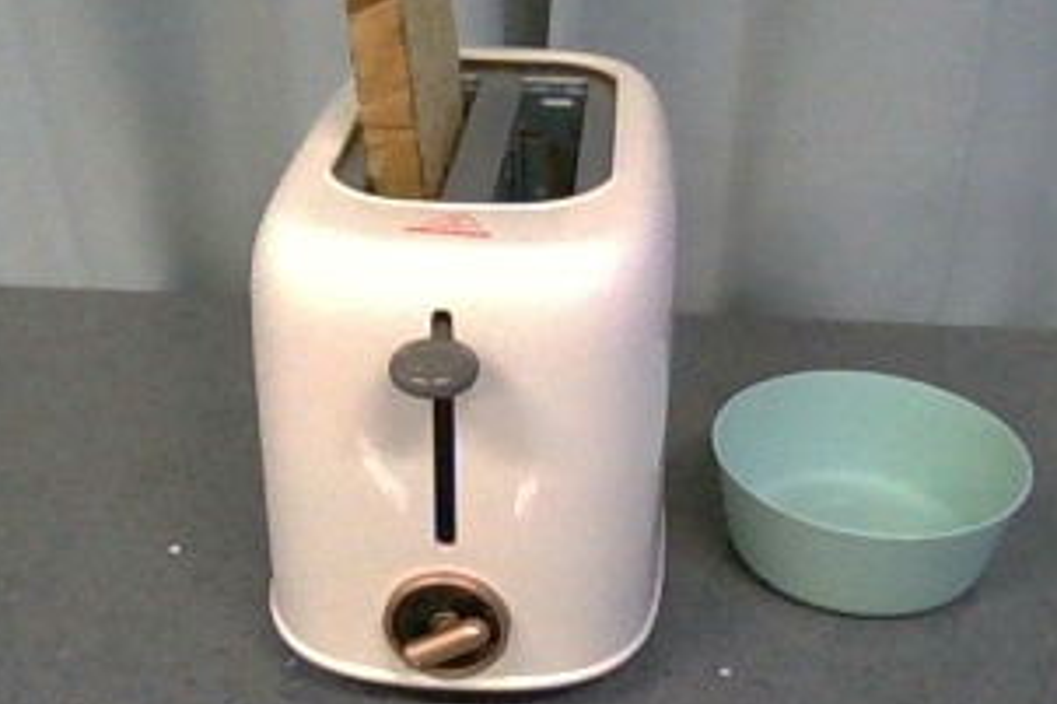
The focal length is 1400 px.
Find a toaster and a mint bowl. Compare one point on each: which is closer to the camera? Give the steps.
Toaster: pixel (463, 415), depth ≈ 39.4 cm
Mint bowl: pixel (873, 495), depth ≈ 57.8 cm
Comparison: 39.4 < 57.8
Answer: toaster
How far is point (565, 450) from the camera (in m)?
0.404
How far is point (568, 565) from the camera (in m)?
0.426
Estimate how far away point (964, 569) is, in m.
0.503
